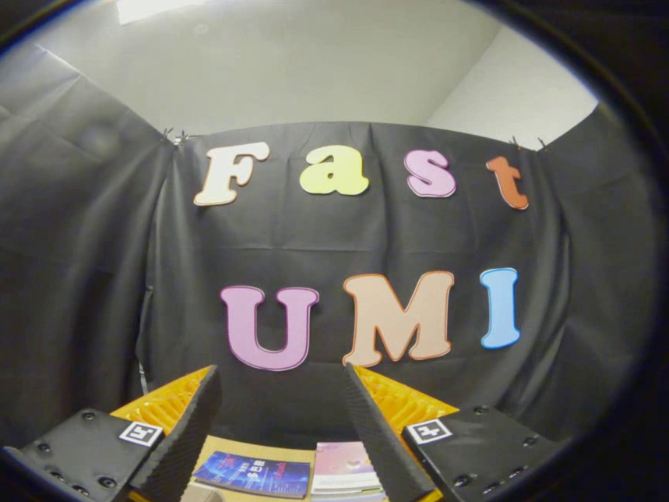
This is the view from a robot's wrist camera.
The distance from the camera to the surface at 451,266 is 81.7 cm.
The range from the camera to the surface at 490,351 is 70.8 cm.
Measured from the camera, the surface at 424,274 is 80.6 cm away.
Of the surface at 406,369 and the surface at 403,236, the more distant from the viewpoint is the surface at 403,236.
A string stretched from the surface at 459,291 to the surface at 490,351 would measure 28.2 cm.
